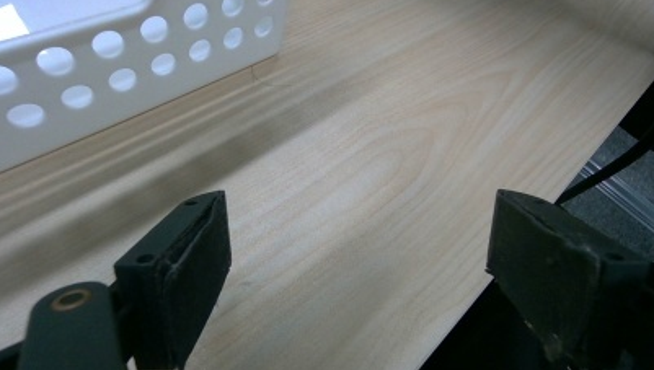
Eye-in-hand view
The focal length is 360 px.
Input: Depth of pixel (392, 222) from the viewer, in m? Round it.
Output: Somewhere near 0.14m.
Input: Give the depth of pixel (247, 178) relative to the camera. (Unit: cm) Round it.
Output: It's roughly 14cm from the lens.
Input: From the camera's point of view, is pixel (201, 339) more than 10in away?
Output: No
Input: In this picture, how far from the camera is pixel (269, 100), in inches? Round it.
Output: The depth is 6in.
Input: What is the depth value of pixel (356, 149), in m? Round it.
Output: It's roughly 0.16m from the lens.
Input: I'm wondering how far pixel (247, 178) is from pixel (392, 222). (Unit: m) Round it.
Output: Around 0.06m.
